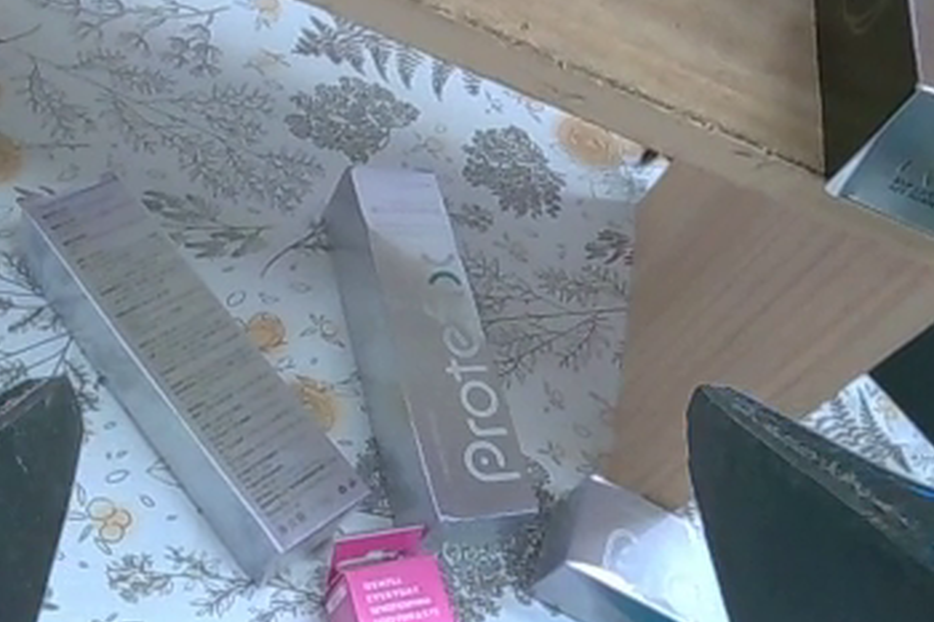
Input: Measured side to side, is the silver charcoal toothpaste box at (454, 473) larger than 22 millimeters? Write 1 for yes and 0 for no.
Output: 1
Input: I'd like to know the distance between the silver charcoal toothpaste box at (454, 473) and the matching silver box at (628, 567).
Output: About 76 millimeters.
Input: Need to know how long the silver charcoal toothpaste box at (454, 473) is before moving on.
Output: About 170 millimeters.
